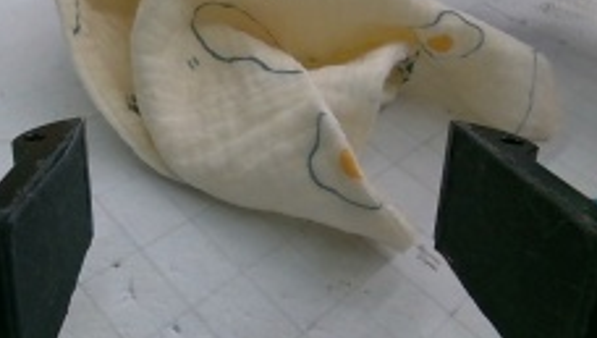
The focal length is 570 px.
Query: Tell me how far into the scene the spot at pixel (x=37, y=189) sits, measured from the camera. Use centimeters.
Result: Maybe 7.4 centimeters.
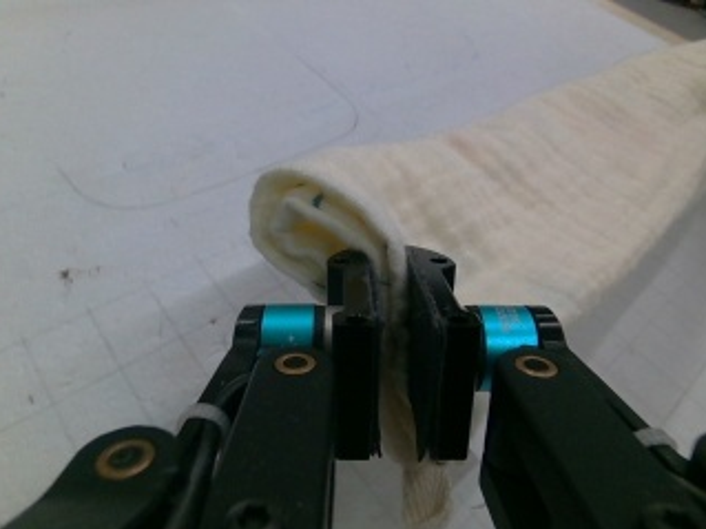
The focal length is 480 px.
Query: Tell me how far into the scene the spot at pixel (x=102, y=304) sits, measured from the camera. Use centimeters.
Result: Maybe 15.6 centimeters.
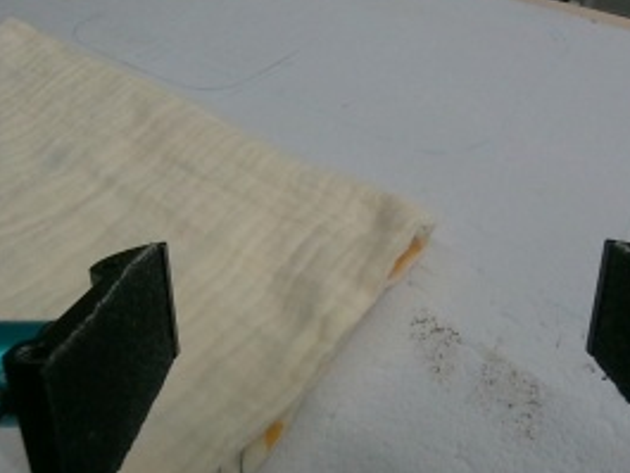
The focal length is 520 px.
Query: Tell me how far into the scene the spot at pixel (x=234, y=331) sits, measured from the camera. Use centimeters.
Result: Maybe 17.7 centimeters.
